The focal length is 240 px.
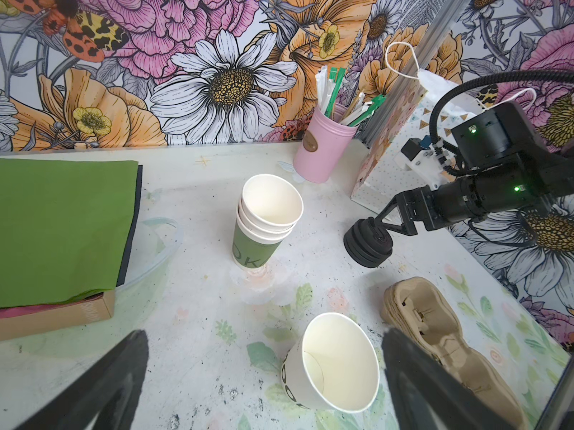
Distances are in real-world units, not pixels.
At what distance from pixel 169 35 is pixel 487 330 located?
80.1 centimetres

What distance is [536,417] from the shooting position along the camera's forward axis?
0.444 m

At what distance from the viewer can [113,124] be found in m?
0.462

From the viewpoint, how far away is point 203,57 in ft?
1.505

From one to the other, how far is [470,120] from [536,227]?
486 mm

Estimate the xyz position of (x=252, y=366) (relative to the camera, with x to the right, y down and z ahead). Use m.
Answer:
(-0.048, 0.190, 0.329)

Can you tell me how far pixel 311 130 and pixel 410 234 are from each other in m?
0.299

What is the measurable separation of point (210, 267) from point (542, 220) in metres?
0.759

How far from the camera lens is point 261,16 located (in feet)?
1.508

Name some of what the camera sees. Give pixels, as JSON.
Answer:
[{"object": "takeout coffee cup", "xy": [331, 366]}]

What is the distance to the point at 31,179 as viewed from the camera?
307 mm

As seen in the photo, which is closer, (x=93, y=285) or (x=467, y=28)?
(x=93, y=285)

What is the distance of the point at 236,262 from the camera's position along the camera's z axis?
412 mm

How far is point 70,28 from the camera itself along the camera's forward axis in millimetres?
335

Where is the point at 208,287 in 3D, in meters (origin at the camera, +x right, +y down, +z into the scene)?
(-0.123, 0.105, 0.369)

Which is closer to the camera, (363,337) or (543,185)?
(363,337)

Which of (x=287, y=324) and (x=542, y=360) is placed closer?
(x=287, y=324)

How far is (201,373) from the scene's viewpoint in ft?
0.990
